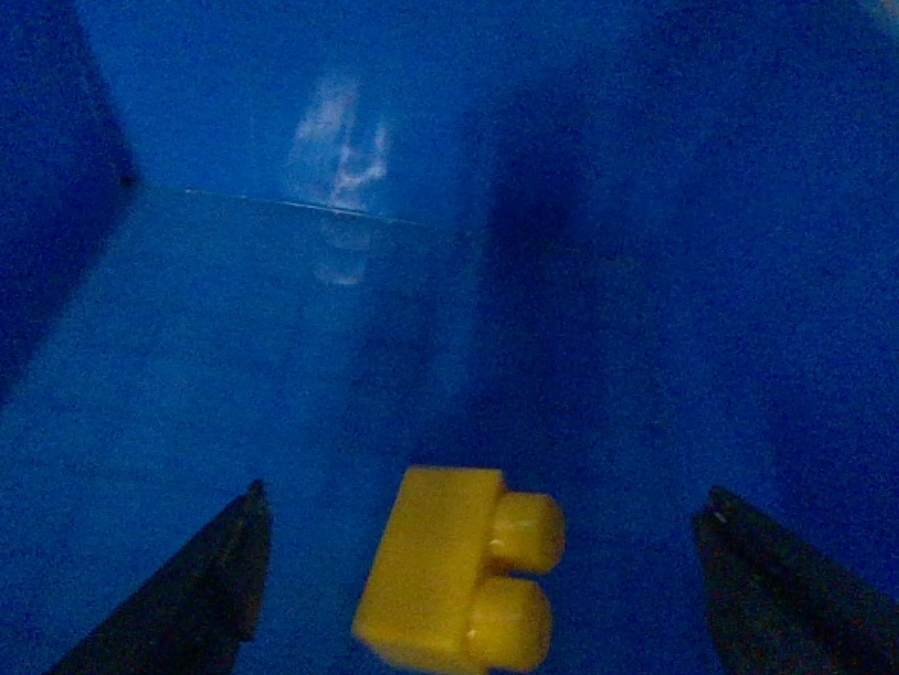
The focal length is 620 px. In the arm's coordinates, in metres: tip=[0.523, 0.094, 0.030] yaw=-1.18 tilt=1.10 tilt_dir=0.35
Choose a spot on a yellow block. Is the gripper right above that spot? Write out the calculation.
Yellow block: pixel (457, 573)
Spot straight below the gripper: (436, 630)
Offset right in the picture ~ 0.006 m
Offset up in the picture ~ 0.016 m
Picture right, in the arm's axes = (cos(yaw), sin(yaw)) = (cos(-1.18), sin(-1.18)) = (0.381, -0.925)
Picture up, in the arm's axes = (-sin(yaw), cos(yaw)) = (0.925, 0.381)
Move = offset right * picture right + offset up * picture up = 0.006 * (0.381, -0.925) + 0.016 * (0.925, 0.381) = (0.017, 0.001) m
Target = tip + move = (0.523, 0.094) + (0.017, 0.001) = (0.540, 0.095) m
Distance to move = sqrt(0.017**2 + 0.001**2) = 0.017 m
Lined up (within 0.02 m)? 0.017 < 0.02, so yes
